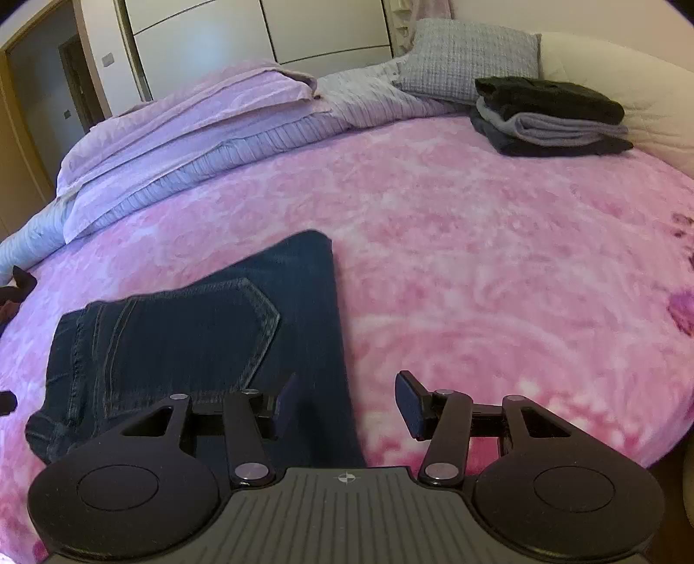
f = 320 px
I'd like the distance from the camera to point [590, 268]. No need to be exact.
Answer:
27 cm
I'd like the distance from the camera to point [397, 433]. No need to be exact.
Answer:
19 cm
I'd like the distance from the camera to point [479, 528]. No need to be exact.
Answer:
4 cm
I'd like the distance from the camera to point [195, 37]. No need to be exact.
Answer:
146 cm
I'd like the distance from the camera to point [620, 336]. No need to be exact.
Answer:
20 cm
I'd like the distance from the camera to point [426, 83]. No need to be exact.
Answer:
74 cm
